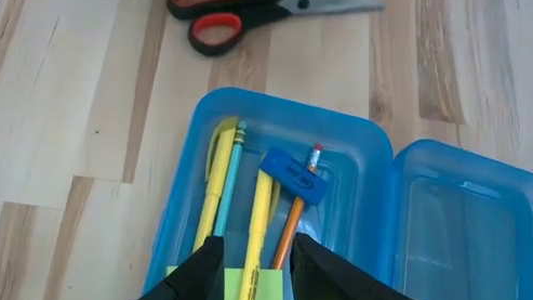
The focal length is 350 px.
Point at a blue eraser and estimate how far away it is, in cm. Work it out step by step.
Location: (292, 175)
Opposite edges: (266, 156), (321, 198)
Size in the image = sqrt((321 - 266)**2 + (198 - 156)**2) = 69 px
Real size ~ 5.0 cm
Distance from the camera = focal length * real size / size in the image = 350 * 5.0 / 69 = 25.4 cm
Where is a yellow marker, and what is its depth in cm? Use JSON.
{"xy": [256, 233], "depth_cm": 24.0}
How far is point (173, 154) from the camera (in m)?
0.268
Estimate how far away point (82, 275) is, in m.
0.239
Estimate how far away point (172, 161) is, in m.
0.266
